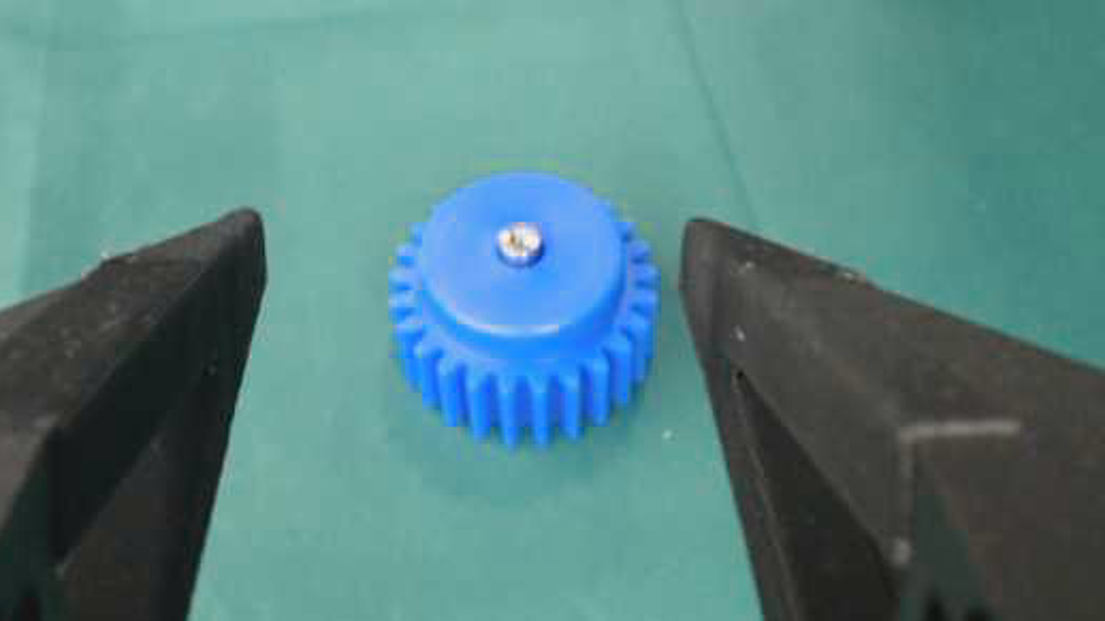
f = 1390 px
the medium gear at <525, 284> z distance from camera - 39.0cm.
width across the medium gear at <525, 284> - 7.7cm.
